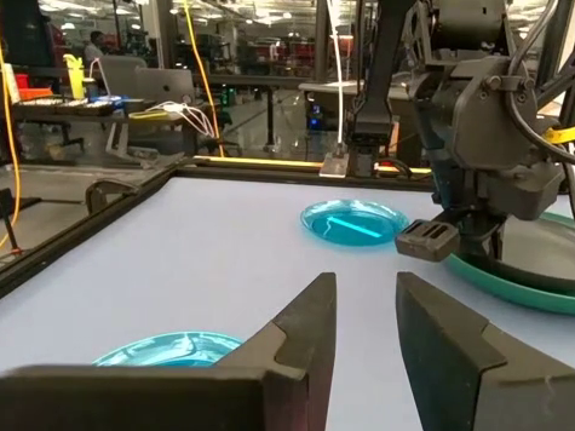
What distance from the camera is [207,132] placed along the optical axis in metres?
2.345

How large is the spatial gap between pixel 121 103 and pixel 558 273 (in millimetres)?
2232

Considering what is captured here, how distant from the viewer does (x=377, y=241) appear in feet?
1.689

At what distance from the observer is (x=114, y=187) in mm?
657

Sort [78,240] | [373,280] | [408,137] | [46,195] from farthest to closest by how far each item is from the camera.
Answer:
[46,195] > [408,137] > [78,240] > [373,280]

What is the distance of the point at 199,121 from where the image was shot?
2.305m

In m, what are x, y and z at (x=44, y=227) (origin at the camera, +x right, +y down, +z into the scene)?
(-1.499, 0.073, 2.580)

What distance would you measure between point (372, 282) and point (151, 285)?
23.5 centimetres

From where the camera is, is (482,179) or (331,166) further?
(331,166)

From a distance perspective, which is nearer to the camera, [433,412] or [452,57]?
[433,412]

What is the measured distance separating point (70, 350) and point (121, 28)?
3.370 metres

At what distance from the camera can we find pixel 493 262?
1.255 feet

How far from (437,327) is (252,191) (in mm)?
648

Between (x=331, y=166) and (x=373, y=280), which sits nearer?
(x=373, y=280)

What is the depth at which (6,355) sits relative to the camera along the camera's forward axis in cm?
33.3

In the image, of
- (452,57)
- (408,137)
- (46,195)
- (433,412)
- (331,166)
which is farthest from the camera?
(46,195)

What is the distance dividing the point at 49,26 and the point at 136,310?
128.46 inches

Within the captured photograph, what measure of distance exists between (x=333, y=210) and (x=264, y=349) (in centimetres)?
54.9

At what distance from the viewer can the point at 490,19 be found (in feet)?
1.011

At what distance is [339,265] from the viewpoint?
0.459 metres

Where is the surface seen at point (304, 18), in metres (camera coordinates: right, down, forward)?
(0.142, -1.575, 3.147)

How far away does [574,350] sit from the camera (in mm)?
314

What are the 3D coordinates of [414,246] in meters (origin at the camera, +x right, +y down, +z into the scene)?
(0.115, 0.028, 0.344)
